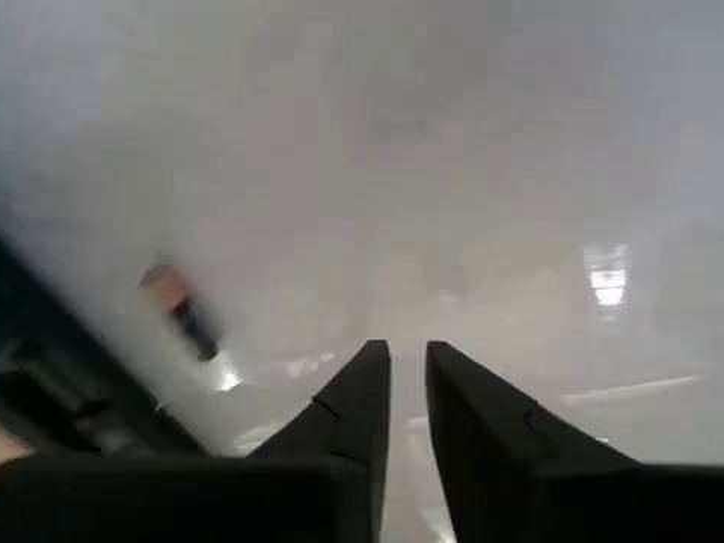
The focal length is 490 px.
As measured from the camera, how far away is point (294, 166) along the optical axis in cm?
15.5

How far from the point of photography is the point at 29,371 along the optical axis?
0.600 ft

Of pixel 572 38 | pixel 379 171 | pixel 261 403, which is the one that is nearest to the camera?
pixel 572 38

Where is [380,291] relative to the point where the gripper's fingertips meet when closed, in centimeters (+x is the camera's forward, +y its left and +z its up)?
(7.9, 0.0, 1.2)

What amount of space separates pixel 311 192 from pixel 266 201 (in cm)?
1.6

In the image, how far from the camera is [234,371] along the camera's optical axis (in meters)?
0.227

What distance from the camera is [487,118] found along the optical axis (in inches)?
5.58

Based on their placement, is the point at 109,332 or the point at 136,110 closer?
the point at 136,110

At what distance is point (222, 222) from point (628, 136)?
5.15 inches

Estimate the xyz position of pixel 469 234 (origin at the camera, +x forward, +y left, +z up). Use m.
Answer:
(0.169, -0.037, 0.013)

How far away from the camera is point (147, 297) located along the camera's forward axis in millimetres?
197

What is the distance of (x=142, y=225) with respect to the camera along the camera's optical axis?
172mm

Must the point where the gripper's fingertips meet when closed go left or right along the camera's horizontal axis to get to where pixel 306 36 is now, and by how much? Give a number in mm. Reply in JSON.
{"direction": "left", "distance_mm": 21}

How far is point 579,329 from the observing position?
19.7 centimetres

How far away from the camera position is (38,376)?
0.206 meters

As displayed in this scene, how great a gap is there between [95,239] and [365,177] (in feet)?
0.340

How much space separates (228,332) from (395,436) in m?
0.109

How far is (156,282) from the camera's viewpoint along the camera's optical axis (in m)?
0.187

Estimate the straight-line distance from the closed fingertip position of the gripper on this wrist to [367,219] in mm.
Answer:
69

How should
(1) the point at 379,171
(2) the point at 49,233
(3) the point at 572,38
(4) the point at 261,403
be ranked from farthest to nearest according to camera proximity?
(4) the point at 261,403 → (2) the point at 49,233 → (1) the point at 379,171 → (3) the point at 572,38

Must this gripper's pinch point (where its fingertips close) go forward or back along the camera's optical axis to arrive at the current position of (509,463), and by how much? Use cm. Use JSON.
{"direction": "back", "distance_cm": 5.1}

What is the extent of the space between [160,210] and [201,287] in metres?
0.037

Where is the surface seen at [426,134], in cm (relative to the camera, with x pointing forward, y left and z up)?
(14.6, -1.9, 4.0)

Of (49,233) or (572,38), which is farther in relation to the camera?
(49,233)

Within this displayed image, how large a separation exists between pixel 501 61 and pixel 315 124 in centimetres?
5.4

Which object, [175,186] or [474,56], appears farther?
[175,186]

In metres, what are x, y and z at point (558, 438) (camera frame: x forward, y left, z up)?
(0.064, -0.026, -0.022)
